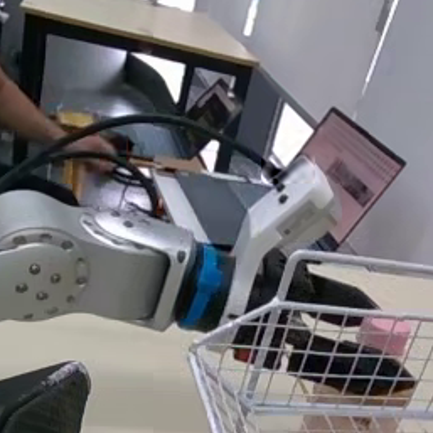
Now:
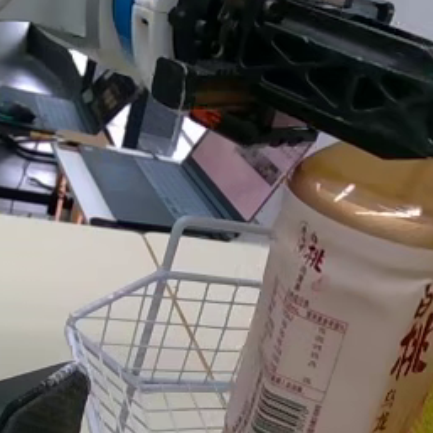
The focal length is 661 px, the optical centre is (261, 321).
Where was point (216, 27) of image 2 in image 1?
moved
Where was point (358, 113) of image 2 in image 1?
moved
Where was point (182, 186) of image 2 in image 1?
hidden
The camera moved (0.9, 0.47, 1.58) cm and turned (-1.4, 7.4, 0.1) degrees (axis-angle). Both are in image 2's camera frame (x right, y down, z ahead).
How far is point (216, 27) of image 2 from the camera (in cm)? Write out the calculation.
In image 1: it moved, so can't triangulate
Estimated depth ~ 18.9 cm
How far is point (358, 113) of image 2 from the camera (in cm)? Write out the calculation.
In image 1: it moved, so can't triangulate
Estimated depth ~ 16.7 cm
